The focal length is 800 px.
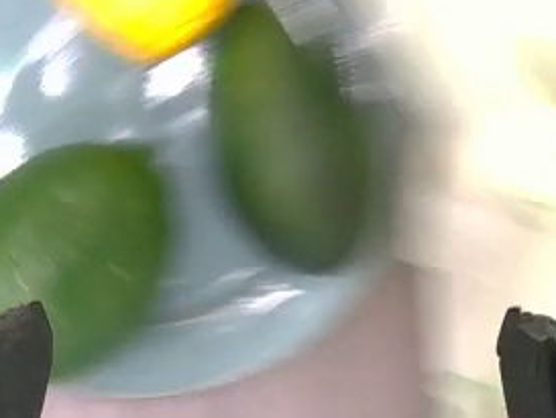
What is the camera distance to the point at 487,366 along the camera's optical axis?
35.7cm

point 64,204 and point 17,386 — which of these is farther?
point 64,204

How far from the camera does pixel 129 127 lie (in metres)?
0.299

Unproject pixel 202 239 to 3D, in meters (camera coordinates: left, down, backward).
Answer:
(0.029, 0.012, -0.309)

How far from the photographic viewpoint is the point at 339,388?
0.339m

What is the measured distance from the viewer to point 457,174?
344 mm

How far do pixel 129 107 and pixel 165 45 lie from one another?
0.050 meters

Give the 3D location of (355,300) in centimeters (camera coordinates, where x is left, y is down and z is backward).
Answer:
(-3.3, 3.9, -33.8)

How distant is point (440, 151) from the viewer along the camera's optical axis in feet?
1.119

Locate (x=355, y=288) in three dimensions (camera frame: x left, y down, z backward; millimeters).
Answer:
(-32, 33, -329)

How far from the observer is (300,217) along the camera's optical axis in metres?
0.263

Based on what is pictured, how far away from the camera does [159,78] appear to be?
301mm

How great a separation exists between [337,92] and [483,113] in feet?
0.336

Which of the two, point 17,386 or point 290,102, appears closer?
point 17,386

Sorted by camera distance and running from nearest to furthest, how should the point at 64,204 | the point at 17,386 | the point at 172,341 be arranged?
the point at 17,386 → the point at 64,204 → the point at 172,341

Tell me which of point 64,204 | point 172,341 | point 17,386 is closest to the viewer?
point 17,386

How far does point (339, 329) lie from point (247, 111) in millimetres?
116

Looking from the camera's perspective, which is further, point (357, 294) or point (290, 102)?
point (357, 294)

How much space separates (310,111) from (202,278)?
85 millimetres

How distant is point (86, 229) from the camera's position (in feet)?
0.778

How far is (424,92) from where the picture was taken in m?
0.337

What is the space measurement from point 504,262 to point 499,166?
0.043 m

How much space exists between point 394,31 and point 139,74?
0.098 meters
